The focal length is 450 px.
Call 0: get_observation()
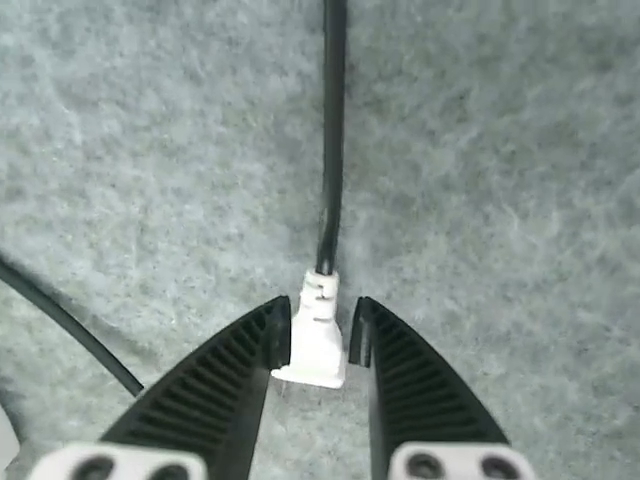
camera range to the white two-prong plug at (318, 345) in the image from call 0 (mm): 139
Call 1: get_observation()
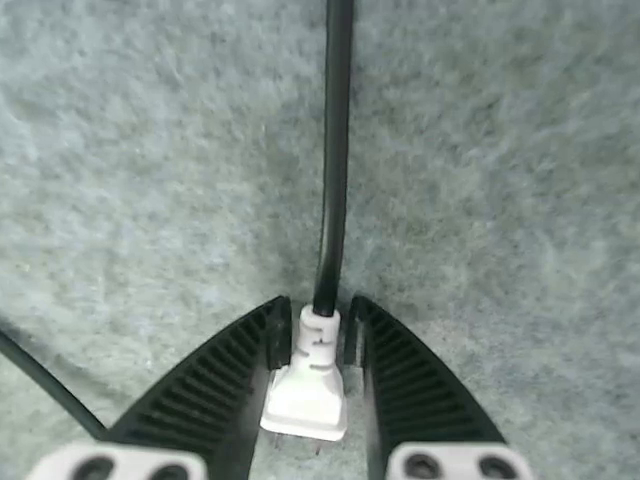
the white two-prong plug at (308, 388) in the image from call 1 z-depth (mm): 120
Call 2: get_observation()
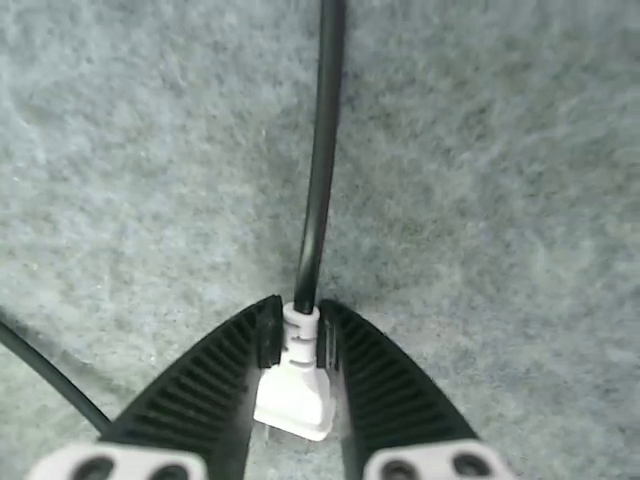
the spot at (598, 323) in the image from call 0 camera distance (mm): 146
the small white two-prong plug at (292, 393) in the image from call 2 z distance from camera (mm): 127
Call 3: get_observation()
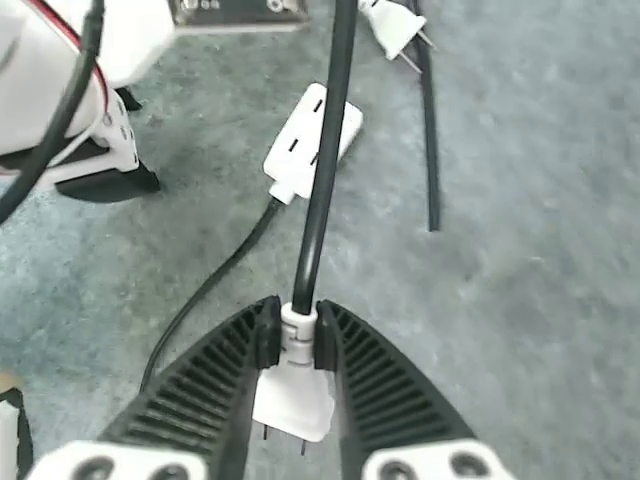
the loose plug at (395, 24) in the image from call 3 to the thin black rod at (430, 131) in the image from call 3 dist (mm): 54
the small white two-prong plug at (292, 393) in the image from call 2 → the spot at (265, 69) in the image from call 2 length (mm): 86
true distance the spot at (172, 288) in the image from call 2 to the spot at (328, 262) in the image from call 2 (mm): 47
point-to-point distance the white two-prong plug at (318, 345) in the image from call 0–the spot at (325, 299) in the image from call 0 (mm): 15
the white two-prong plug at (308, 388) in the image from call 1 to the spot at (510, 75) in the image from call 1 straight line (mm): 90
